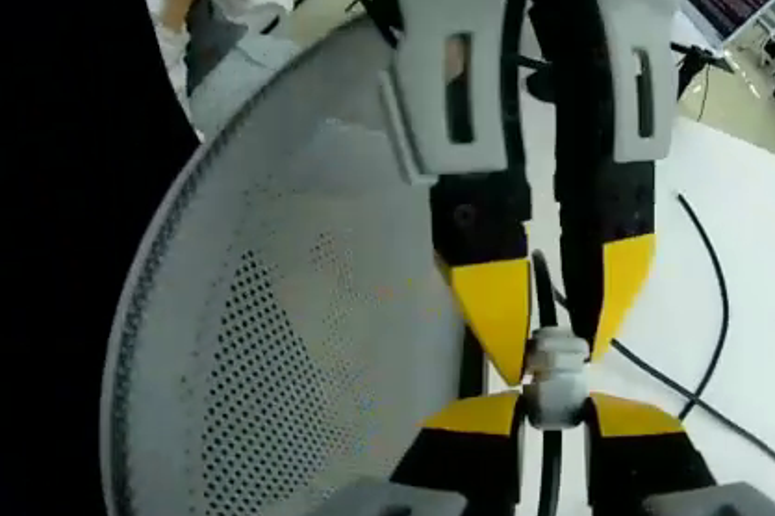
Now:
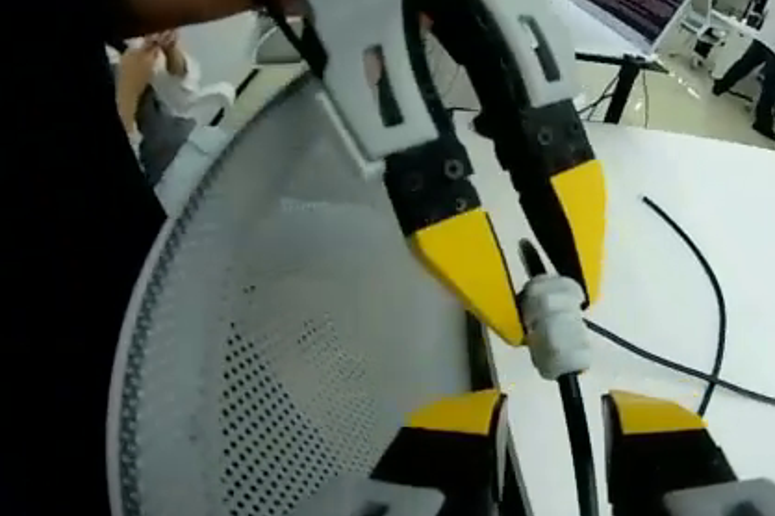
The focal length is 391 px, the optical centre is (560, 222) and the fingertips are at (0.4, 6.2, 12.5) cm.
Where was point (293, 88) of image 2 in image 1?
[352, 25]
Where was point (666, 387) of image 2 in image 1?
[649, 394]
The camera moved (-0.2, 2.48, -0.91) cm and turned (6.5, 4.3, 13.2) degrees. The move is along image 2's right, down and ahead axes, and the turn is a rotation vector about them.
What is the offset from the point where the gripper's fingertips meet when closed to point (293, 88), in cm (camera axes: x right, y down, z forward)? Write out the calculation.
In image 1: (352, 25)
Lens distortion: too large to triangulate
Estimated depth ~ 14.8 cm
Right of the camera ~ -12.8 cm
Down from the camera ~ -6.4 cm
Offset = (right, down, depth) - fingertips = (-12.8, -6.4, 14.8) - (0.4, 6.2, 12.5) = (-13.2, -12.6, 2.3) cm
Would closing now pinch that exact spot? no
